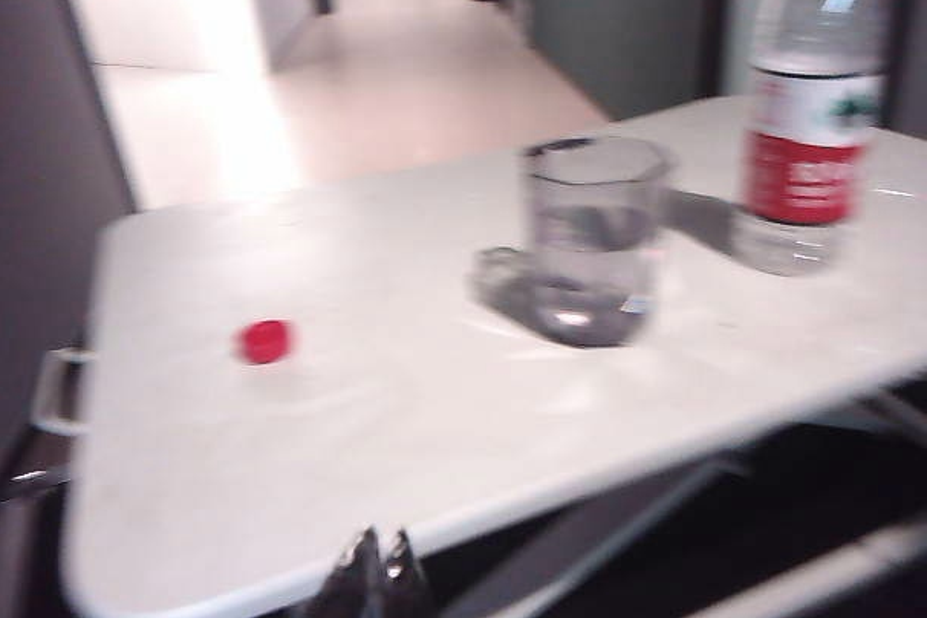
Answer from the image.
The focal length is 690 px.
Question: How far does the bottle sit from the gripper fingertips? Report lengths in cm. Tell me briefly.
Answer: Looks like 40.3 cm.

